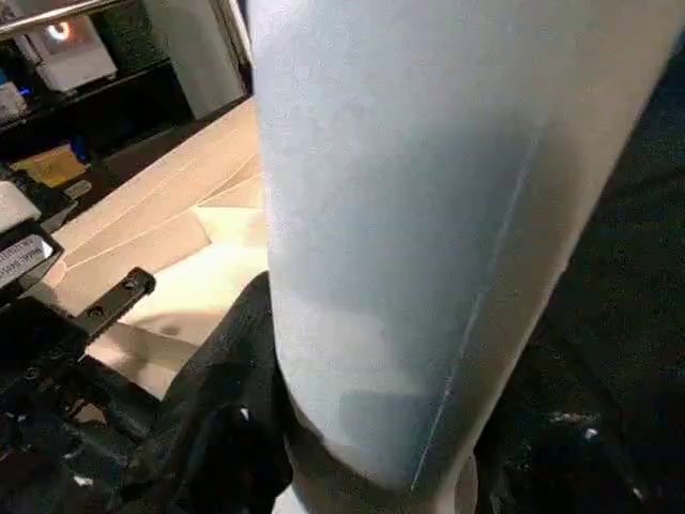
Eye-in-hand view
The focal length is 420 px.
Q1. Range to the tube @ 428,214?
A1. 4.6 cm.

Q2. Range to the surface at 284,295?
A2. 6.2 cm.

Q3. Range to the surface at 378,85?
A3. 4.0 cm.

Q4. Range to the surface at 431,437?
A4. 6.6 cm.

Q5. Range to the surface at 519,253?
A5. 4.9 cm.

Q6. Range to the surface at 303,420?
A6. 7.1 cm.

